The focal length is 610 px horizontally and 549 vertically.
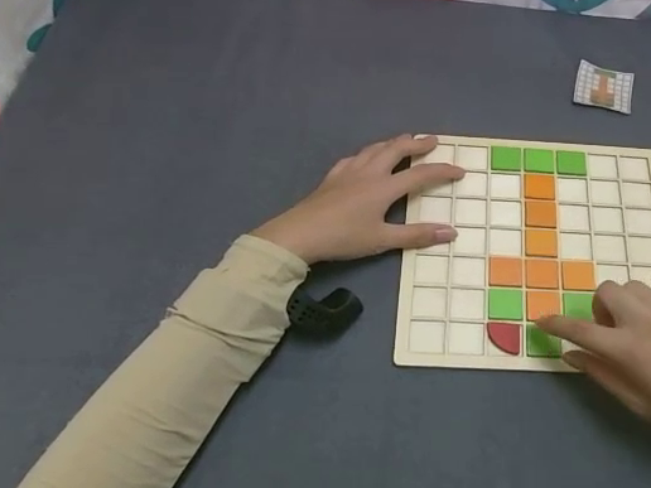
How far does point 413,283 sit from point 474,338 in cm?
6.6

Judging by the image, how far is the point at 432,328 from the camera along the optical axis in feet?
1.50

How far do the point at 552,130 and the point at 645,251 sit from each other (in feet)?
0.48

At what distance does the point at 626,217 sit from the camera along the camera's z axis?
1.551 ft

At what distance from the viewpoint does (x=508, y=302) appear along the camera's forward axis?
0.45 metres

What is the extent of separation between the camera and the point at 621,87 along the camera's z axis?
1.747ft

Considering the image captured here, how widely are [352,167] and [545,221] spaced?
6.51 inches

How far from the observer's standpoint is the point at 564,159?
0.50 metres

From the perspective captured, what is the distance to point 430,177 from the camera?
492 millimetres

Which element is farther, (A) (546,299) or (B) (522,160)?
(B) (522,160)

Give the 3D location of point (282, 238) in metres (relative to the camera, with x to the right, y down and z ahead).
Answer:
(-0.027, -0.004, 0.431)

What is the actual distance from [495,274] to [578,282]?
66 millimetres

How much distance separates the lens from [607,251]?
46.2cm

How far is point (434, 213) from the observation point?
1.631 feet

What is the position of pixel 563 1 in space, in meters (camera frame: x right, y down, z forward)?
(0.238, -0.277, 0.576)

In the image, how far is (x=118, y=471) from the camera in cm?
38.9

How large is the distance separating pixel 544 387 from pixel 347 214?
0.656ft

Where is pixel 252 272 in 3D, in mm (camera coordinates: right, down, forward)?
(-44, 19, 422)

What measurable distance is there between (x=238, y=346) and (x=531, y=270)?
220 millimetres
